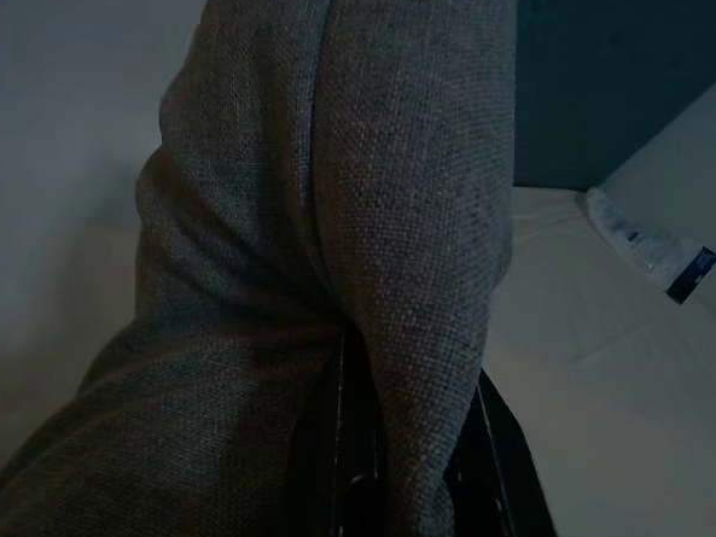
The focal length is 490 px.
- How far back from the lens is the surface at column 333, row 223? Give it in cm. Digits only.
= 8.3
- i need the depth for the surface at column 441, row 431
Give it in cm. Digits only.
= 6.4
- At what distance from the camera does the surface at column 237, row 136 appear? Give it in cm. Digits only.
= 10.5
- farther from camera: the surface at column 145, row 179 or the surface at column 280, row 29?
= surface at column 145, row 179
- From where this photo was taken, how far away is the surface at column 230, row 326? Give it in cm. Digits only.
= 11.6
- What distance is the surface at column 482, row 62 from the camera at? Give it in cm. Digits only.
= 9.1
